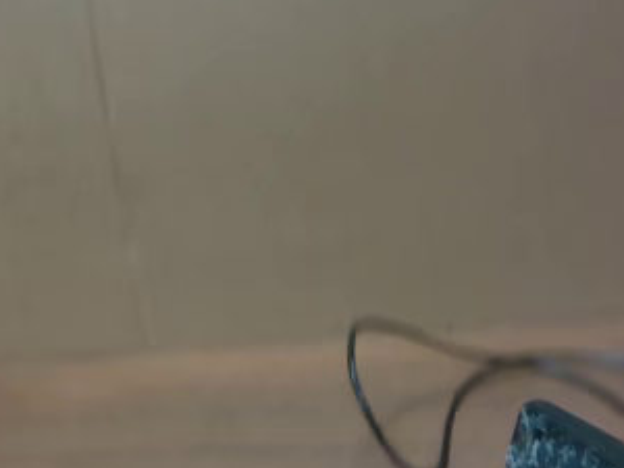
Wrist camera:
Q: The surface at x=383, y=450 and the surface at x=402, y=50: which is further from the camera?
A: The surface at x=402, y=50
Q: Q: distance between the surface at x=261, y=406 and the surface at x=489, y=48? No need to be exact.
A: 36 cm
Q: From the camera's point of view, is the surface at x=132, y=7 or the surface at x=310, y=298 farther away?
A: The surface at x=310, y=298
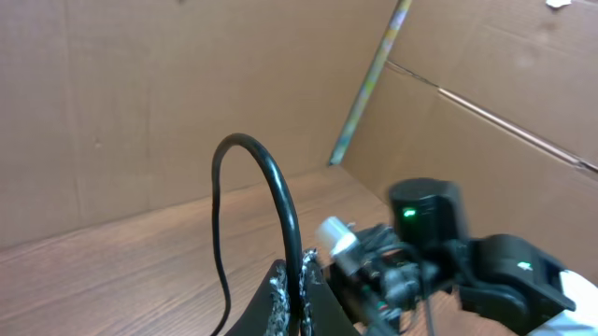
Q: The surface at x=114, y=155 and the surface at x=309, y=151: which is further from the camera?
A: The surface at x=309, y=151
Q: Q: distance between the surface at x=579, y=69 and the surface at x=54, y=176? No need to be exact.
A: 114 cm
Q: From the camera's point of view, is the surface at x=152, y=59 or the surface at x=371, y=54 farther away?
A: The surface at x=371, y=54
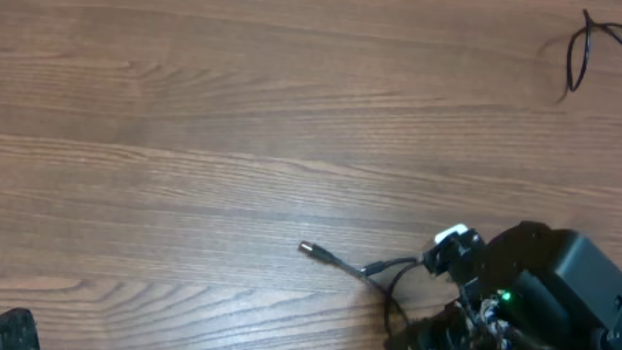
Q: The surface at x=589, y=121 and the surface at x=4, y=220: which is further from the camera?
A: The surface at x=589, y=121
Q: Q: distance between the surface at x=442, y=83 and the surface at x=216, y=320? No need to be exact.
A: 46 cm
Q: From the camera's point of view, is the surface at x=442, y=83 or the surface at x=216, y=320 farther away?
A: The surface at x=442, y=83
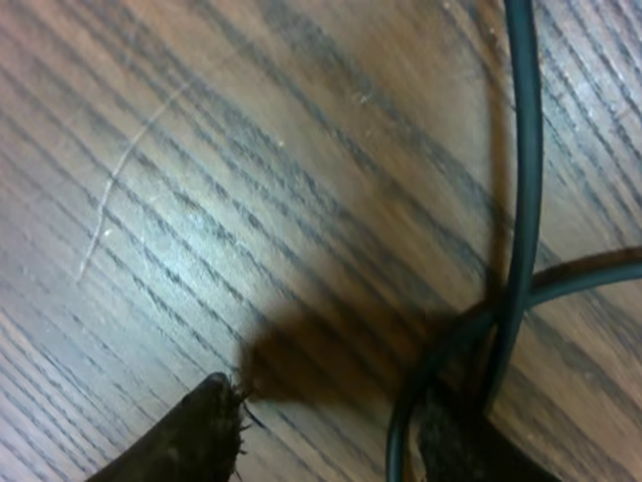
Q: The surface at x=90, y=451 and the surface at x=622, y=291: which is further from the camera?
A: The surface at x=90, y=451
Q: Q: distance between the surface at x=27, y=177 and the surface at x=514, y=60? No need to be exact.
A: 10 cm
Q: From the camera's point of view, is the surface at x=514, y=60 or the surface at x=47, y=122 farther away?
A: The surface at x=47, y=122
